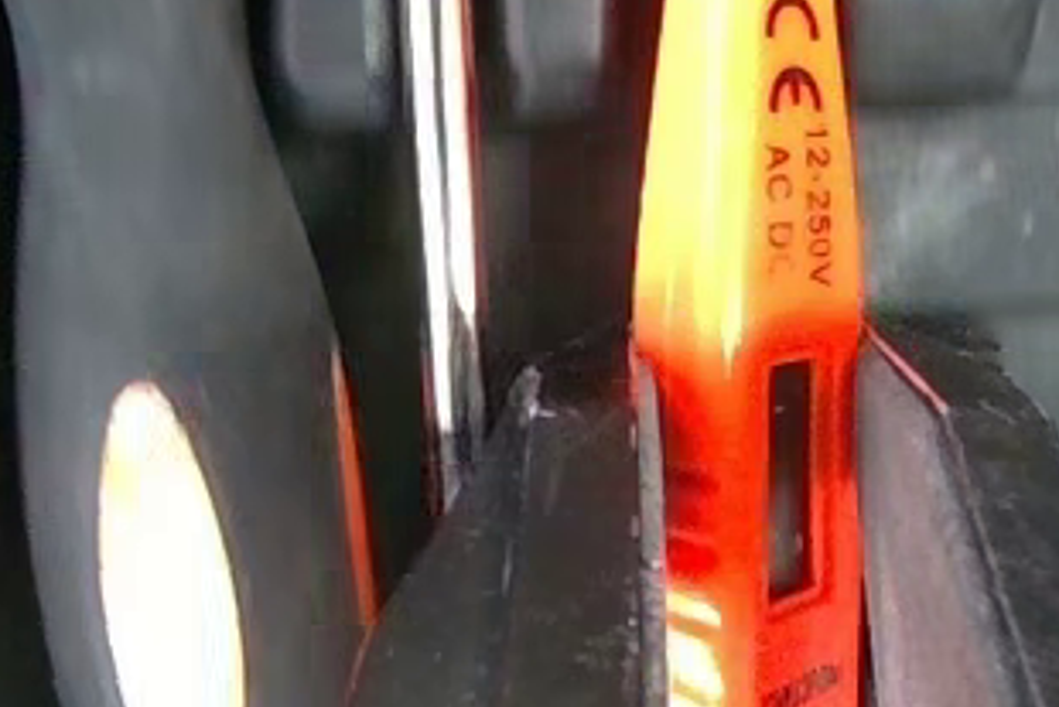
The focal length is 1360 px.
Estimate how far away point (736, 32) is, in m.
0.089
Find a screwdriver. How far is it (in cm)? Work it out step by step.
Position in the image: (196, 510)
Edges: (17, 233), (287, 196)
Size in pixels = √((287 - 17)² + (233 - 196)²) = 273 px
Actual size ≈ 1.7 cm
Distance = focal length · actual size / size in pixels = 1360 · 1.7 / 273 = 8.5 cm
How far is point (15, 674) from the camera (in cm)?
9.3
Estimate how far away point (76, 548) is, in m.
0.087
